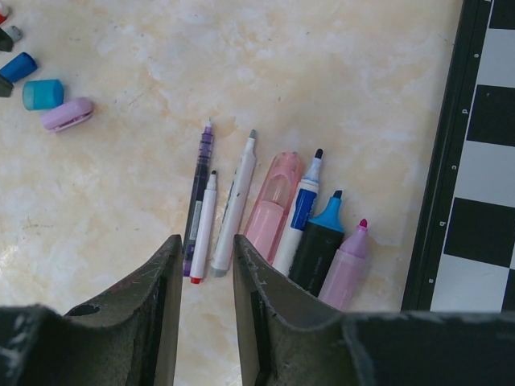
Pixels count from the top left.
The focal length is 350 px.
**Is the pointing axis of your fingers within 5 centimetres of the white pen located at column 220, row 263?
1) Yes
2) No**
2

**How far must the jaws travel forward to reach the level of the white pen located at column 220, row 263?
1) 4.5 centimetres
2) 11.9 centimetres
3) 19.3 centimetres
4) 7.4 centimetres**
1

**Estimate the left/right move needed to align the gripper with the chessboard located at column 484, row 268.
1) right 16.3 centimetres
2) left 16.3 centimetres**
1

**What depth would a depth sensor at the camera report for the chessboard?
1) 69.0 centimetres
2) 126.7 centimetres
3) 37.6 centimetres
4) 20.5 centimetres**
4

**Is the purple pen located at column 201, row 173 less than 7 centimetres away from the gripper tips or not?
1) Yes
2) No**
2

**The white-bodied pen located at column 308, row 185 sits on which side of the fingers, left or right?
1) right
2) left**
1

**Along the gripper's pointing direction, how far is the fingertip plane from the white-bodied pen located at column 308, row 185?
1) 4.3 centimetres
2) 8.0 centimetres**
2

